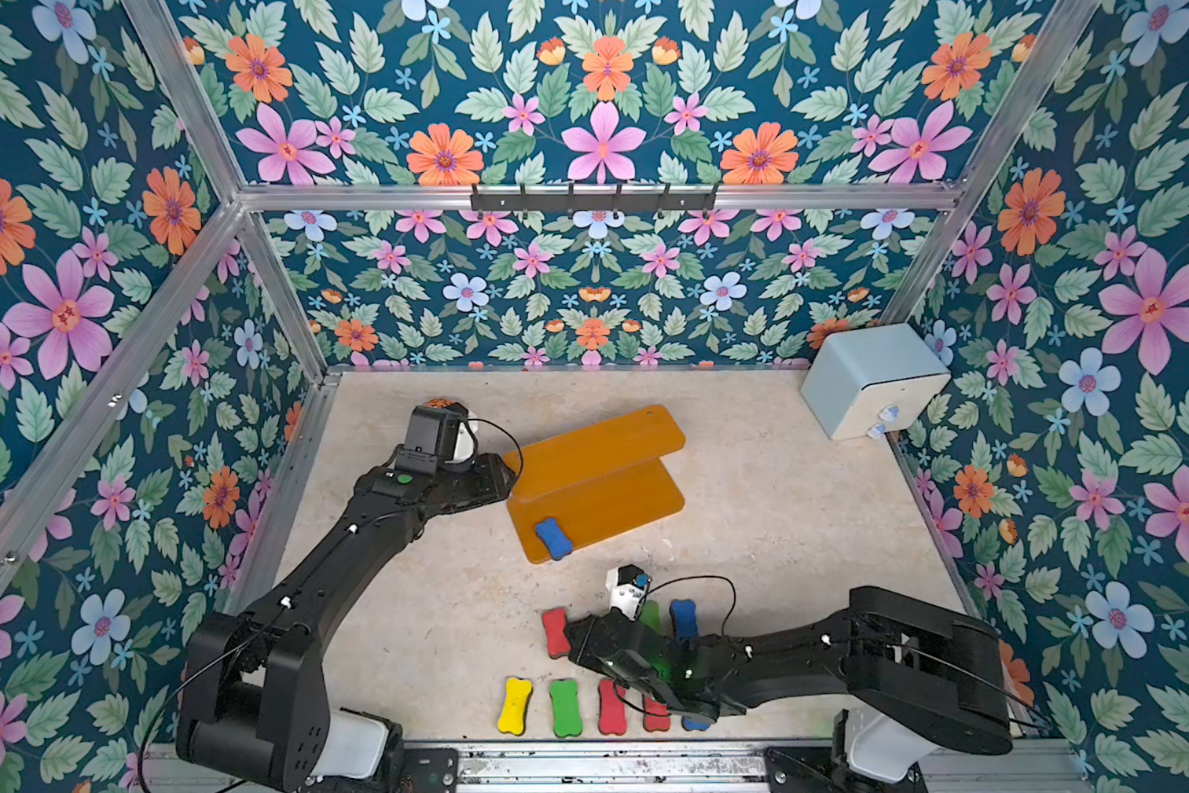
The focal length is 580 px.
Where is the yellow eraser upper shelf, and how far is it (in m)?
(517, 692), 0.812 m
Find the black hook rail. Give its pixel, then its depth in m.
(523, 201), 0.936 m
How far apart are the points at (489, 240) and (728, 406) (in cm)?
57.1
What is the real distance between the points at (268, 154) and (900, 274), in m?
1.126
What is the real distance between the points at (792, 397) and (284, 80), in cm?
104.5
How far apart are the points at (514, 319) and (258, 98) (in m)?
0.549
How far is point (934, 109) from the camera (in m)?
0.862
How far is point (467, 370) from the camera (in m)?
1.259
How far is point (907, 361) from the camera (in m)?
1.036
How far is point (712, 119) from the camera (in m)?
0.875
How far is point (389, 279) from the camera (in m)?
1.103
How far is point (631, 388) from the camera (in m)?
1.203
